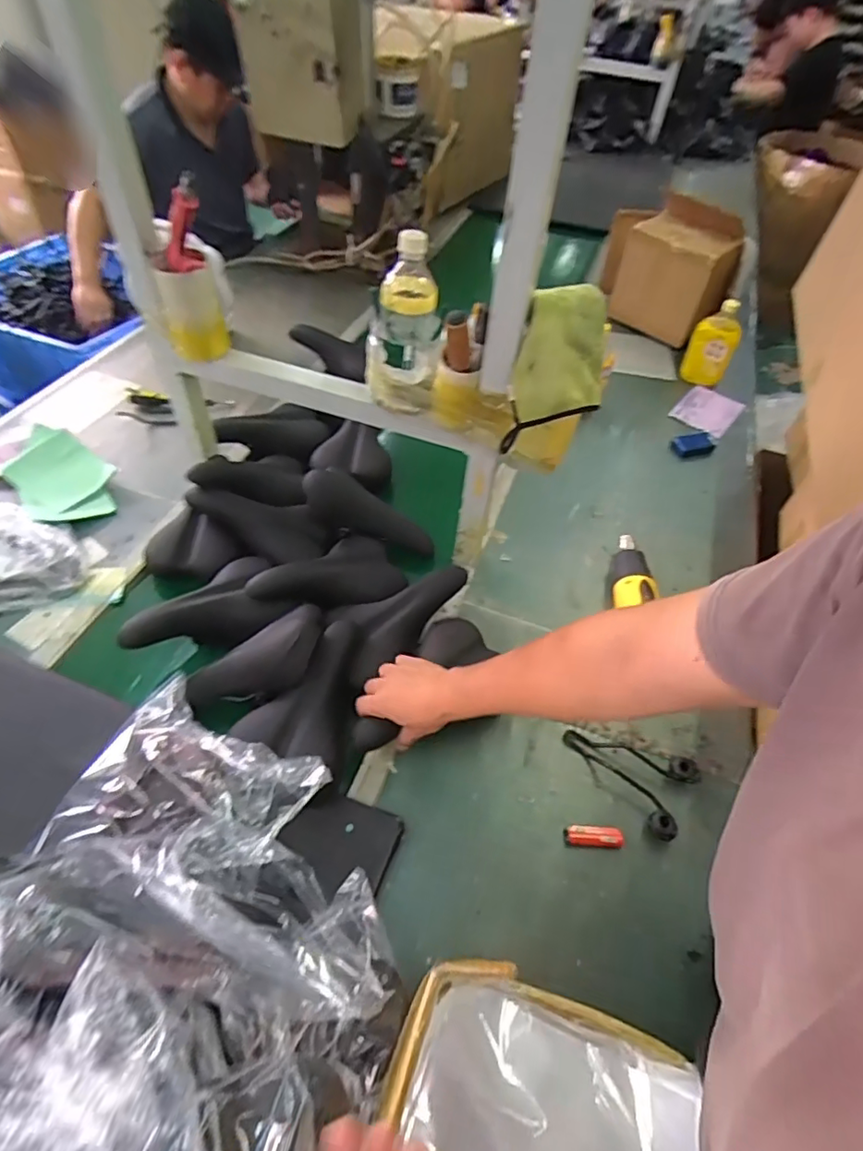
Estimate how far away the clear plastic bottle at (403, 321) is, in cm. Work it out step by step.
Edges: (408, 229), (399, 412)
Physical span: about 24.4 cm
Span in the image = sqrt((408 - 399)^2 + (412 - 229)^2) = 183 px
Focal length: about 570 px
Depth = focal length * physical span / span in the image = 570 * 24.4 / 183 = 76.0 cm
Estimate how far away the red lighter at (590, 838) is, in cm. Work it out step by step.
Edges: (563, 835), (624, 838)
Physical span: about 8.0 cm
Span in the image = sqrt((624 - 563)^2 + (838 - 835)^2) = 61 px
Depth = focal length * physical span / span in the image = 570 * 8.0 / 61 = 74.8 cm
